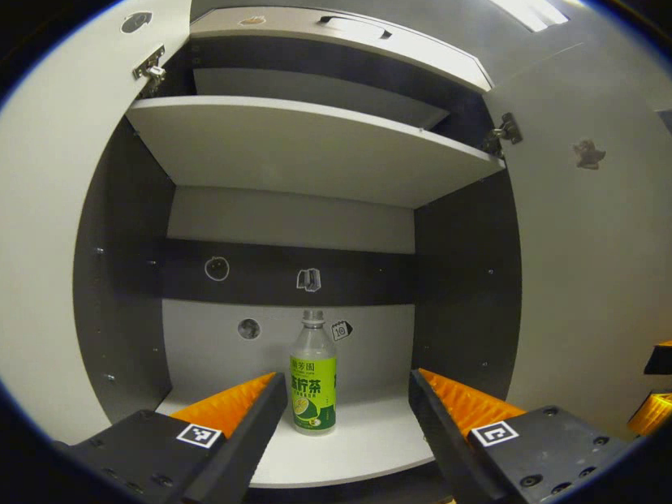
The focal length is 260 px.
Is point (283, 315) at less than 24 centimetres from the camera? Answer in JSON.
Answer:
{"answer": false}
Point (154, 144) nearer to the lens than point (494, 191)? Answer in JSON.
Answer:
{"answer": true}
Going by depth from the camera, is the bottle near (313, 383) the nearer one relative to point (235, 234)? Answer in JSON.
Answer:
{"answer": true}
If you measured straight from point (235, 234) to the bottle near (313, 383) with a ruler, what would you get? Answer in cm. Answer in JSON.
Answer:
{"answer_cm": 30.4}
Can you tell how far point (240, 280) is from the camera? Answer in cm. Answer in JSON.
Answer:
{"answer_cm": 42.5}
